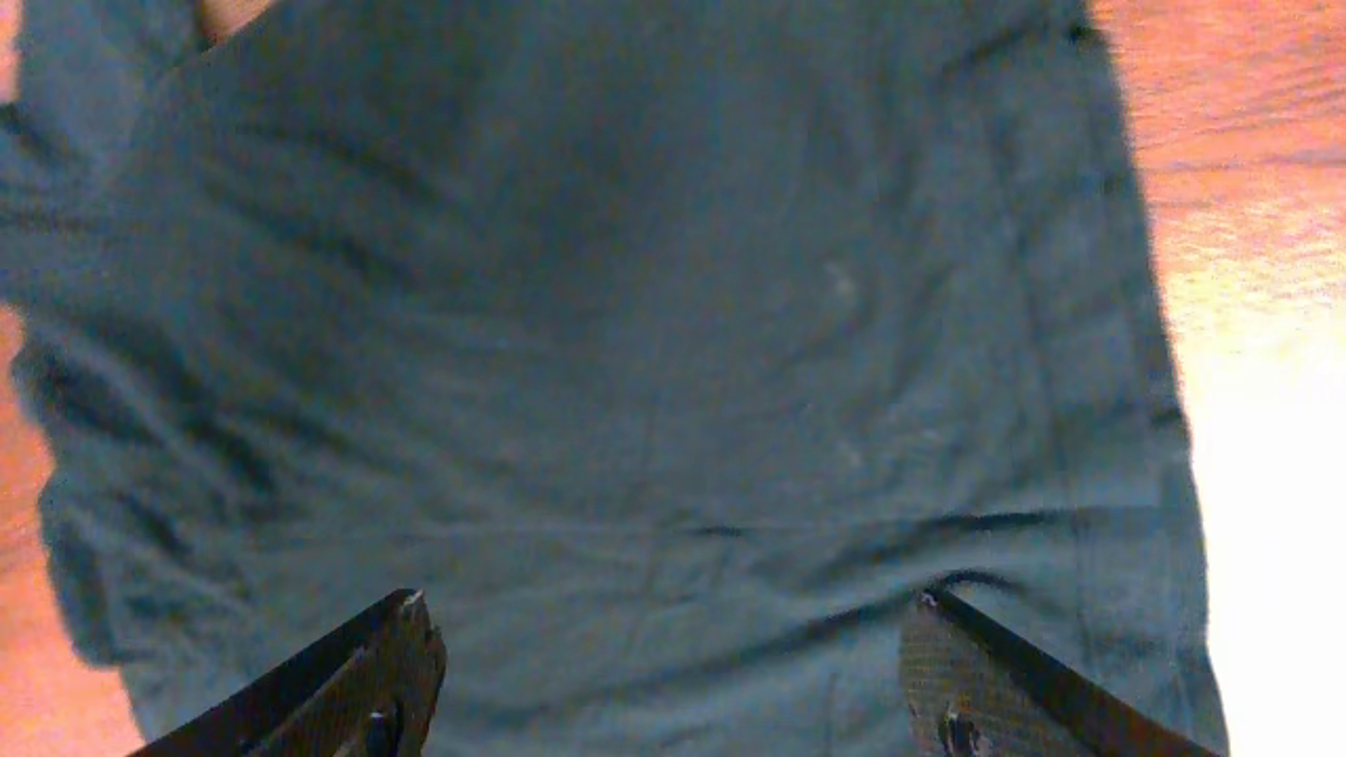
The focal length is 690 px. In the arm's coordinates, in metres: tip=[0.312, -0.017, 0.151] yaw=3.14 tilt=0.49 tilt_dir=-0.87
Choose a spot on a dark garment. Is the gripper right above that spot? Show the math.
Dark garment: at (592, 314)
Spot straight below the gripper: (816, 449)
Offset right in the image: about -0.089 m
Offset up in the image: about 0.050 m
Image right, in the arm's axes = (cos(yaw), sin(yaw)) = (cos(3.14), sin(3.14)) = (-1.000, 0.002)
Image up, in the arm's axes = (-sin(yaw), cos(yaw)) = (-0.002, -1.000)
Move = offset right * image right + offset up * image up = -0.089 * (-1.000, 0.002) + 0.050 * (-0.002, -1.000) = (0.089, -0.050) m
New position = tip + move = (0.312, -0.017) + (0.089, -0.050) = (0.401, -0.067) m
Distance to move = sqrt(0.089^2 + (-0.050)^2) = 0.102 m
Lined up (within 0.02 m)? 0.102 >= 0.02, so no
